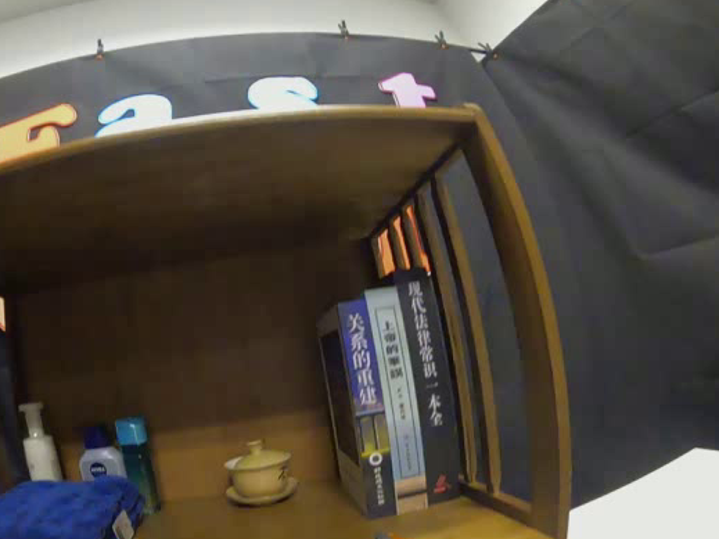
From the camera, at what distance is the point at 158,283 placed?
25.05 inches

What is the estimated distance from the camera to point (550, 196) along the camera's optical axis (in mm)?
1290

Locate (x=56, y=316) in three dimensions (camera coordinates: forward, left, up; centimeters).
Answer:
(57.7, 45.6, -6.2)

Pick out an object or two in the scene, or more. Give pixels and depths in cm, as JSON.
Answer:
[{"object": "wooden cabinet", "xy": [194, 405], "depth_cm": 59.0}, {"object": "cup", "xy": [261, 470], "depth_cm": 48.3}, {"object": "blue towel", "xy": [51, 523], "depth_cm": 29.1}]

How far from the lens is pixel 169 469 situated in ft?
1.798

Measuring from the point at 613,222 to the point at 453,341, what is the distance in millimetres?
1169

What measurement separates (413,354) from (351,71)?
112.2 centimetres

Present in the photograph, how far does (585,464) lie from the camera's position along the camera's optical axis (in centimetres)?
103.3

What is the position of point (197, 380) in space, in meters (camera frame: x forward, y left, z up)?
(0.603, 0.232, -0.179)

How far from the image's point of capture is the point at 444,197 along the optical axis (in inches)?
18.61

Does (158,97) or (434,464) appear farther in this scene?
(158,97)

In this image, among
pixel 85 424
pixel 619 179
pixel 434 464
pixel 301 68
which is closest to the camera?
pixel 434 464

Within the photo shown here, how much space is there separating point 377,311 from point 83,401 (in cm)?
45.4

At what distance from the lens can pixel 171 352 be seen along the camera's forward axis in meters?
0.607

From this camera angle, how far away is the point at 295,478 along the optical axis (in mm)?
590

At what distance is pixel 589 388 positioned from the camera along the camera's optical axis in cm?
110.0

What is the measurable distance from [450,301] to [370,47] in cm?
121.3

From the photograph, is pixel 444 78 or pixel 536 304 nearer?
pixel 536 304
